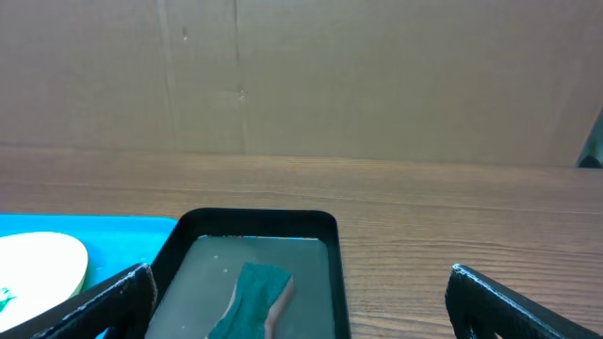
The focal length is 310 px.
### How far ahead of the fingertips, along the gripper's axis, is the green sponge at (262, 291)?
roughly 13.9 centimetres

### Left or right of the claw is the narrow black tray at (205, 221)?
left

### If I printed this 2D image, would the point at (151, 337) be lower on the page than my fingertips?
yes

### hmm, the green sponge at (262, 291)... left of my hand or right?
left

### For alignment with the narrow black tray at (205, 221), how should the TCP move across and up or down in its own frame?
left: 12.0 centimetres and down: 15.2 centimetres

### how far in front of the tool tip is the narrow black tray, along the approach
roughly 25.3 centimetres

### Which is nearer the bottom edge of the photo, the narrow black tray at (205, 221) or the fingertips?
the fingertips

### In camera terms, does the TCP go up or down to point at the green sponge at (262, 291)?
down

